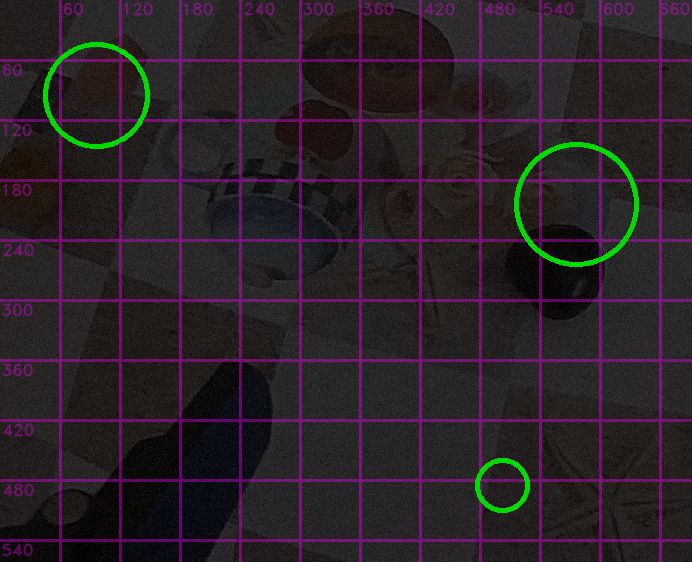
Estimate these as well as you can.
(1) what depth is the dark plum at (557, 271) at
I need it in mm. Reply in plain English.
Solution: The camera is 170 millimetres from the dark plum at (557, 271).
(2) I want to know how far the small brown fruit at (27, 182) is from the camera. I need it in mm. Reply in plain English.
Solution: 209 millimetres.
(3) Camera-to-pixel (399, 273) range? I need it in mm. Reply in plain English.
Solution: Looks like 198 millimetres.
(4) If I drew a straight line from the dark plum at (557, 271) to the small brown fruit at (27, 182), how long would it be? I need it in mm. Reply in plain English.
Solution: Estimated: 174 millimetres.
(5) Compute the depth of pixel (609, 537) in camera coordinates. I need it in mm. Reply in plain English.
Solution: It's about 168 millimetres away.
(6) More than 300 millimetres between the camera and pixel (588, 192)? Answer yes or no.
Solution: no
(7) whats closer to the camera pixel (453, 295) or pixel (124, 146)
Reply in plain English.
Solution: Pixel (453, 295) is closer.
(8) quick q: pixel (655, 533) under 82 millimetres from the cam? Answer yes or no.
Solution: no
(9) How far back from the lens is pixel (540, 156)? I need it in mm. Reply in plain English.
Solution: Maybe 197 millimetres.
